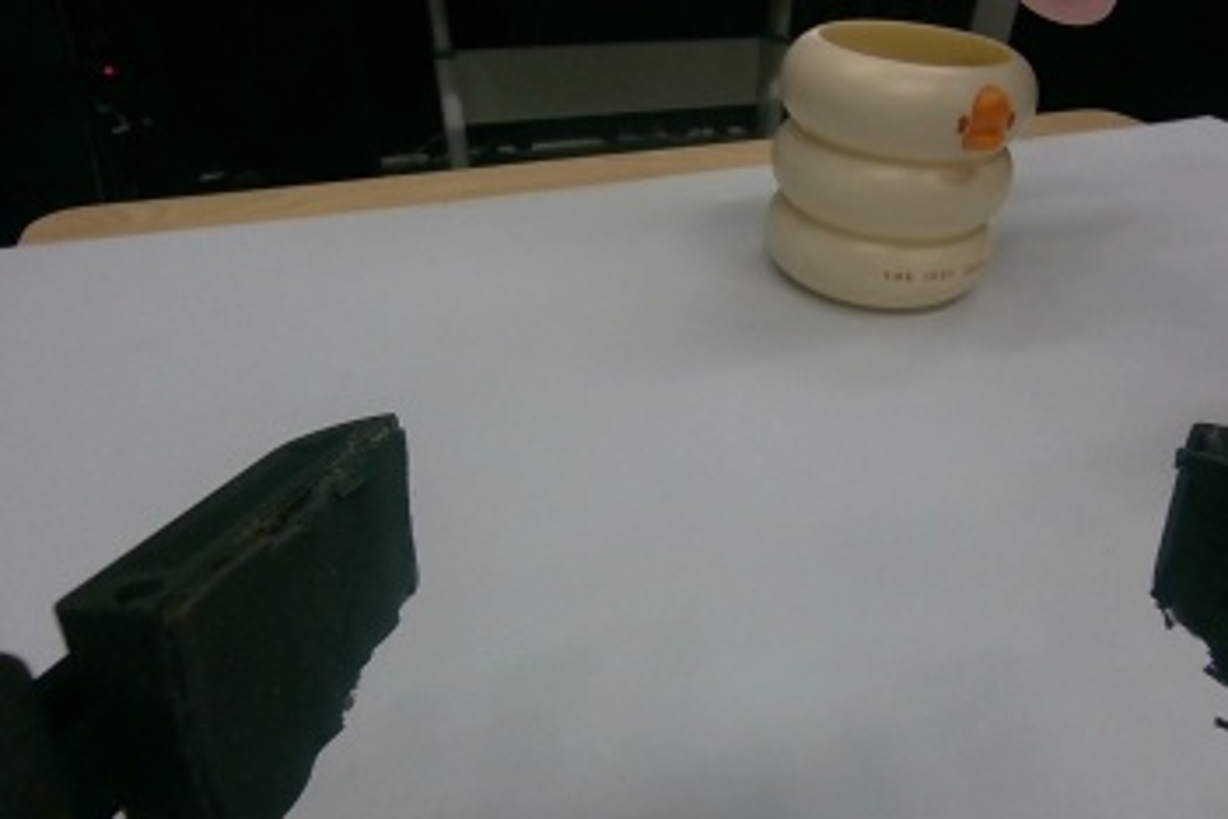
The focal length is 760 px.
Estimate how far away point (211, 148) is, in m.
1.520
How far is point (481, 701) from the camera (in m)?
0.177
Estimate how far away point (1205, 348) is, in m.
0.322
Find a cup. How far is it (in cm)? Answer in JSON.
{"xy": [907, 96], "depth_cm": 27.3}
